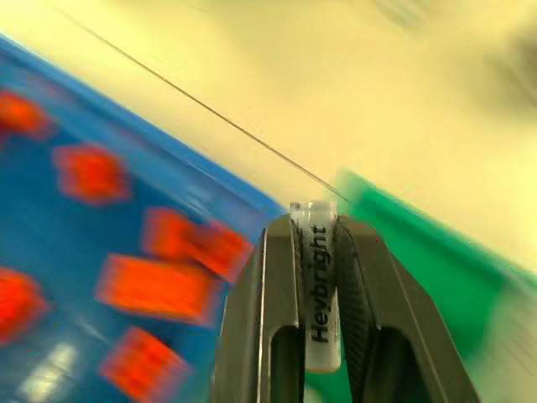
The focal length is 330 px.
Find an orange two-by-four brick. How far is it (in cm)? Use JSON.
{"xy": [178, 291], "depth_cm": 20.8}
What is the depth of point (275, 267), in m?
0.069
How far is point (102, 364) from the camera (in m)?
0.190
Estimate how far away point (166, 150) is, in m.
0.212
